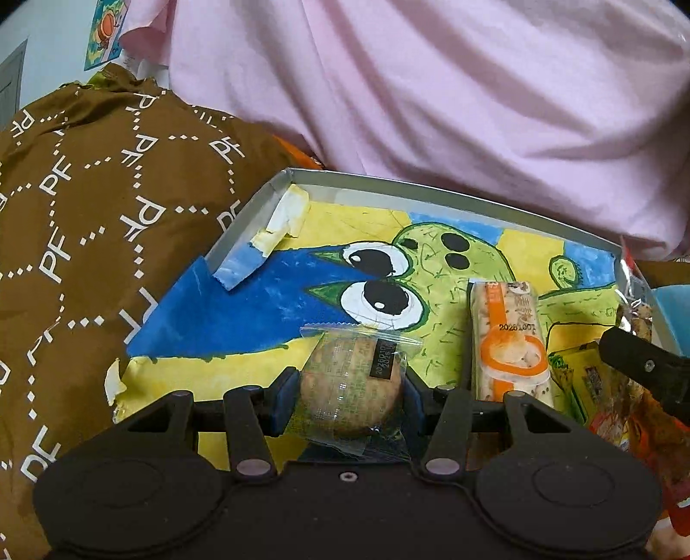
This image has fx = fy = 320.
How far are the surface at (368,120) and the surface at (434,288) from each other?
about 0.201 m
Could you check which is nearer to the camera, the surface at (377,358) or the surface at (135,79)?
the surface at (377,358)
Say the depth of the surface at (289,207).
about 0.270 m
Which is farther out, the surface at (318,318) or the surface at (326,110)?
the surface at (326,110)
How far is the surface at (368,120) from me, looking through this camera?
about 0.304 m
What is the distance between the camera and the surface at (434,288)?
about 0.225 m
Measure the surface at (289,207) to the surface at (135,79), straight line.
about 0.286 m
